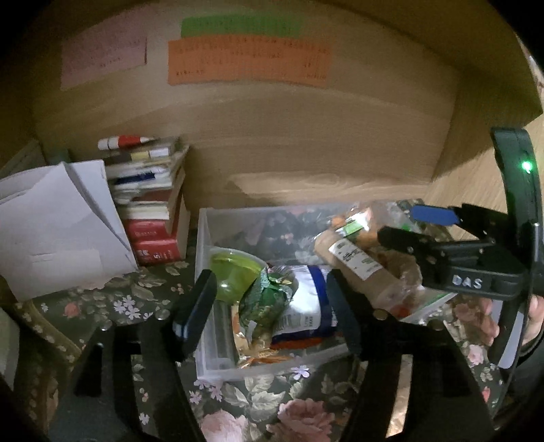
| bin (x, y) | column 204, row 238 |
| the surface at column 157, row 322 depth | 0.069 meters |
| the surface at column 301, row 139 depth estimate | 0.282 meters |
